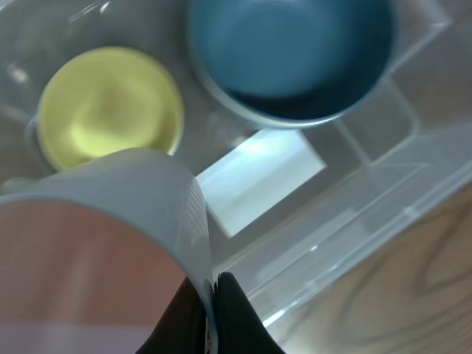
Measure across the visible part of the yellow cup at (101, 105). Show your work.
True size ≈ 12.1 cm
Edges: (38, 116), (179, 93)
Apparent size = √((179 - 38)² + (116 - 93)²) = 143 px
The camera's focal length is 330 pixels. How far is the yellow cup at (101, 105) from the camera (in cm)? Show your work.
Depth = focal length · true size / apparent size = 330 · 12.1 / 143 = 27.9 cm
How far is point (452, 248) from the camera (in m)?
0.339
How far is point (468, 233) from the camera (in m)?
0.341
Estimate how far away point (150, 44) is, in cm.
35.9
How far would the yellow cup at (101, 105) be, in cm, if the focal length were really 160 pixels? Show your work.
Depth = focal length · true size / apparent size = 160 · 12.1 / 143 = 13.5 cm
